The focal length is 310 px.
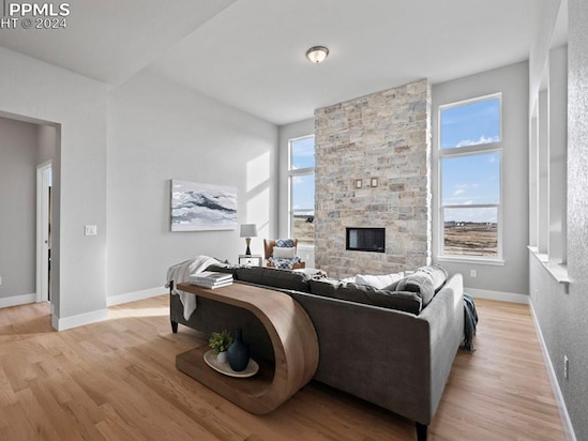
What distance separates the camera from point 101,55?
2997 mm

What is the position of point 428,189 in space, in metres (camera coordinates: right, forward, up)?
(2.14, 4.99, 0.49)

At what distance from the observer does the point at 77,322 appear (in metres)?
3.30

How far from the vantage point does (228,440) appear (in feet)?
5.31

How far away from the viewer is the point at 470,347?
2848 mm

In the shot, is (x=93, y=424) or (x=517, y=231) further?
(x=517, y=231)

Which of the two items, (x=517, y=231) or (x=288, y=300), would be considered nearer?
(x=288, y=300)

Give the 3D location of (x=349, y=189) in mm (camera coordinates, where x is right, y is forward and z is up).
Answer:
(1012, 5696, 564)

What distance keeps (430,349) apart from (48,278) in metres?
5.03

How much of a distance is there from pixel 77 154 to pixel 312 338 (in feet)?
10.8

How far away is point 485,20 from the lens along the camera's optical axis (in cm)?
346

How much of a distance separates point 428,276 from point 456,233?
3.27m

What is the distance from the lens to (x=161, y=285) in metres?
4.69

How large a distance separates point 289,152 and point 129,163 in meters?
3.61

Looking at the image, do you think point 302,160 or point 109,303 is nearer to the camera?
point 109,303

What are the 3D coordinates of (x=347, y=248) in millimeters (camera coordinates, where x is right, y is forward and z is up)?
(976, 5718, -523)

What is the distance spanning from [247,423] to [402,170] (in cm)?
441

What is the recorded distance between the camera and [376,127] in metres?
5.37

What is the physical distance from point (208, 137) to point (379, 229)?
343 cm

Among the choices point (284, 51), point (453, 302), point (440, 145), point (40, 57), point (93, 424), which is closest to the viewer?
point (93, 424)

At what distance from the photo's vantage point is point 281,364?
176 cm

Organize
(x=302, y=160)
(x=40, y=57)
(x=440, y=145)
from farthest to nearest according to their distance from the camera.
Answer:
(x=302, y=160), (x=440, y=145), (x=40, y=57)

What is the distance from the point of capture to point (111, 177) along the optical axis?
409 centimetres
